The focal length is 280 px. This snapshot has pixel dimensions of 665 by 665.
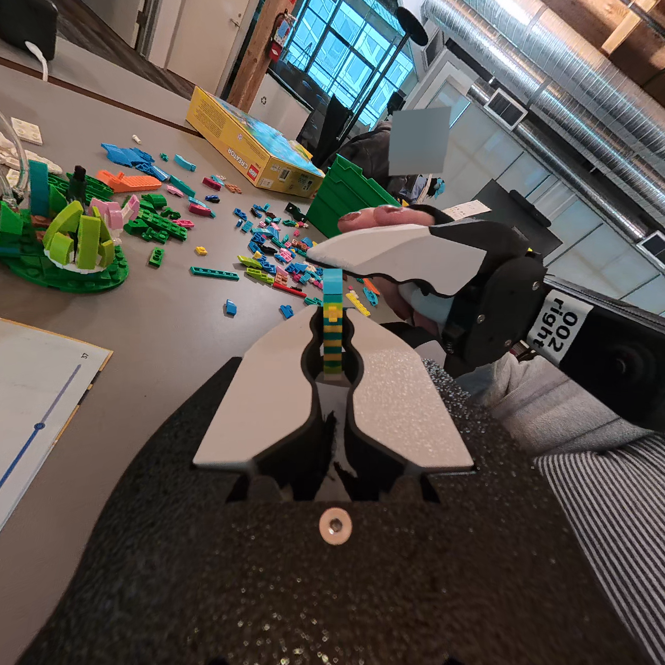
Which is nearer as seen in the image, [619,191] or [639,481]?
[639,481]

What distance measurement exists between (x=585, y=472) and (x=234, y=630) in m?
0.297

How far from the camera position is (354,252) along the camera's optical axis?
0.119 meters

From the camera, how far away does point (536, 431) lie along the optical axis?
0.274 m

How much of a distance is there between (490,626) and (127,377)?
19.0cm

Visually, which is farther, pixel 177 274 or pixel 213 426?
pixel 177 274

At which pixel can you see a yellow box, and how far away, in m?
(251,144), 0.493 m

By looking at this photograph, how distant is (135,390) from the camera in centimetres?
16.1

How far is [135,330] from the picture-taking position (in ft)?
0.608

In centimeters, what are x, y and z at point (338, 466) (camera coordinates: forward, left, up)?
(21.4, -0.5, -10.3)

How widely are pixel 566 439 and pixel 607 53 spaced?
5.317m

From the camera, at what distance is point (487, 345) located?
178 mm

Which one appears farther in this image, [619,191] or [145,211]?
[619,191]

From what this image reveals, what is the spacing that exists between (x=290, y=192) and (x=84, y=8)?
16.174ft

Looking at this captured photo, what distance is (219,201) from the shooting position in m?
0.391

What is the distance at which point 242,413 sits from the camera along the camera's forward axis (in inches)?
2.95

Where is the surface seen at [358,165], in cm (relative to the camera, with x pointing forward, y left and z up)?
(198.8, -18.9, 119.3)

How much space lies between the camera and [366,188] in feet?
1.698
